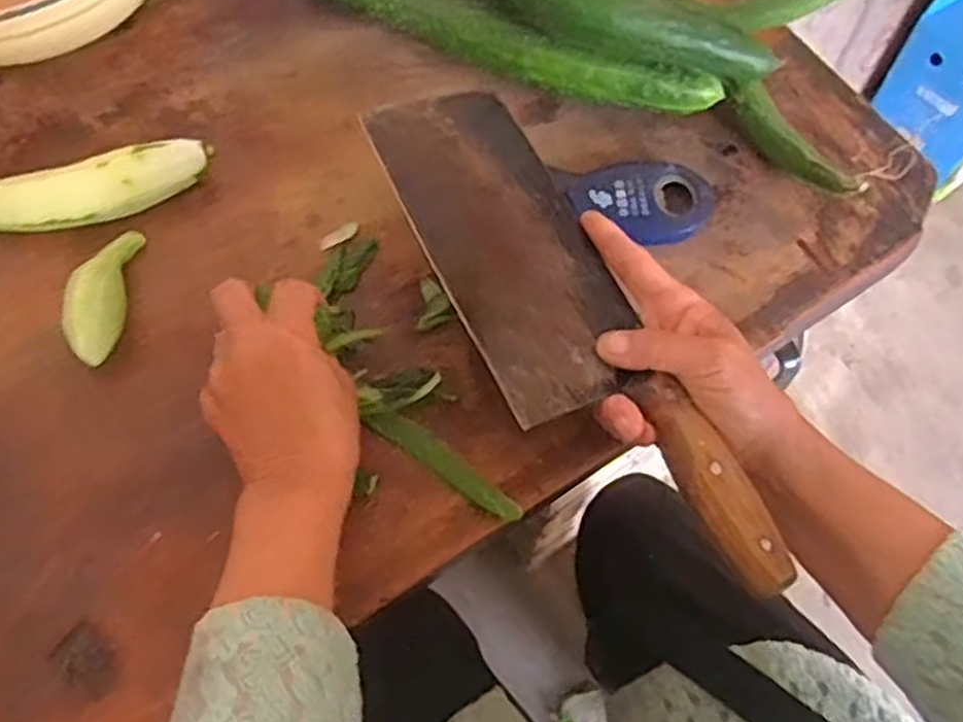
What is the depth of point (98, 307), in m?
0.478
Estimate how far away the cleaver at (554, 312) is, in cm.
43.2
